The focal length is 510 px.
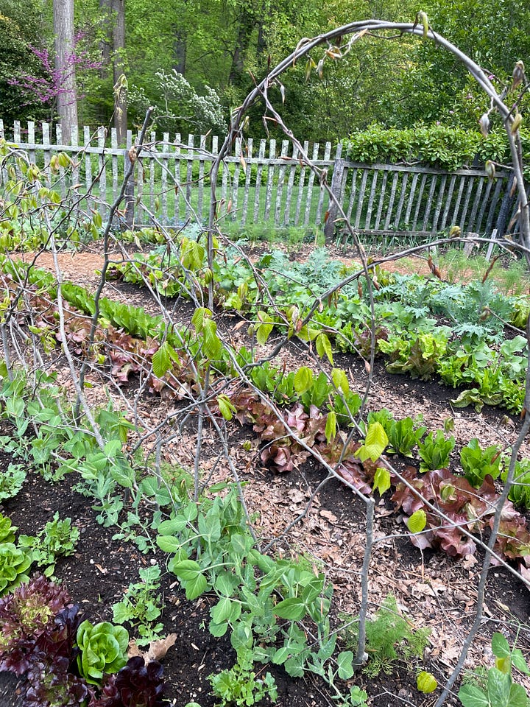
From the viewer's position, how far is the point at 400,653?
1.98m

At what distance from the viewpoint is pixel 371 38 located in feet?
42.8

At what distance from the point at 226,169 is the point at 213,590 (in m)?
5.60

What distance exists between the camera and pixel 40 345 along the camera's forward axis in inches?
152

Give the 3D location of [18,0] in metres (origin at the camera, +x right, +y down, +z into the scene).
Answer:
(-6.21, -8.90, 12.91)

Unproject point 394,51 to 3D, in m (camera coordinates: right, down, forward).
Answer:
(3.35, -7.76, 13.19)

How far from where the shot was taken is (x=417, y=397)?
3938 millimetres

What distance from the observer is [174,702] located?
1.75 m

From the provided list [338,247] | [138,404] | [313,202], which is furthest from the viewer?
[313,202]

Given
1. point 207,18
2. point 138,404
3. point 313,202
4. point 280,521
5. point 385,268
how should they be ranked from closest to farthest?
1. point 280,521
2. point 138,404
3. point 385,268
4. point 313,202
5. point 207,18

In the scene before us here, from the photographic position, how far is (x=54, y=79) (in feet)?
37.1

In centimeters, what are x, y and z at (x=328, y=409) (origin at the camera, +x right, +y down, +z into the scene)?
(42, 37, 339)

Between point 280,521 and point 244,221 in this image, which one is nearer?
point 280,521

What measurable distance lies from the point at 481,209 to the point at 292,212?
4.27 m

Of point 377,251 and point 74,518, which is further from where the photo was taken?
point 377,251

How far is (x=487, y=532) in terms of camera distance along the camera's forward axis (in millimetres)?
2662

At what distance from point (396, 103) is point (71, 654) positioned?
41.9 ft

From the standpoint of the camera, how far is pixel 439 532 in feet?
8.07

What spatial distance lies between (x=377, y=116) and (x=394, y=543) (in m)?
13.3

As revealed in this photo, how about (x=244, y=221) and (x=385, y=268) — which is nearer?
(x=385, y=268)

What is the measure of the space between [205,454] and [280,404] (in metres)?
0.64

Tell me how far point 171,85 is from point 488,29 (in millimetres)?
9971

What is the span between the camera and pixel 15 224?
7.17 metres
